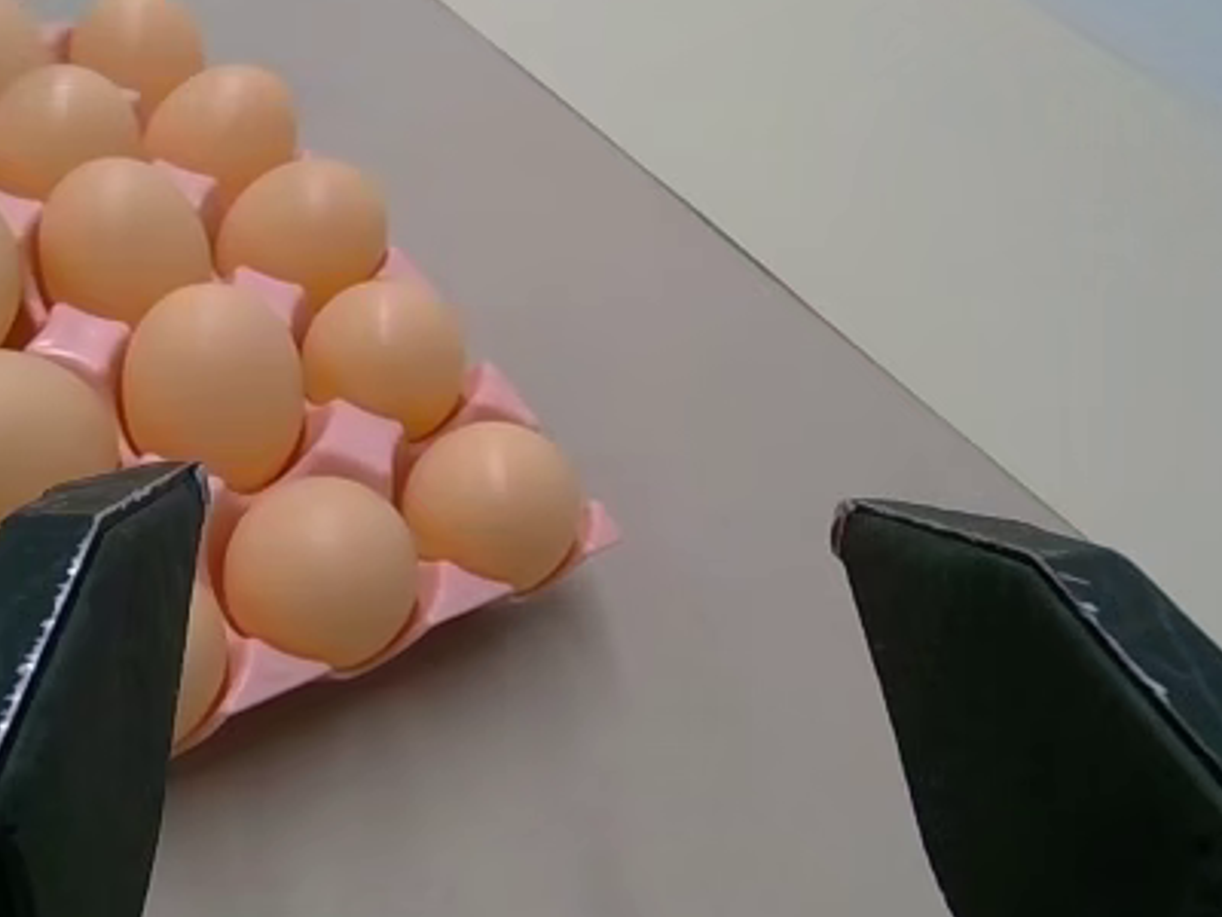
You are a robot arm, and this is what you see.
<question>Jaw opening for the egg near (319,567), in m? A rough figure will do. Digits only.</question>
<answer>0.04</answer>
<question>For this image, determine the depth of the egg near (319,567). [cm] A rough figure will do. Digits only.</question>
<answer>23</answer>
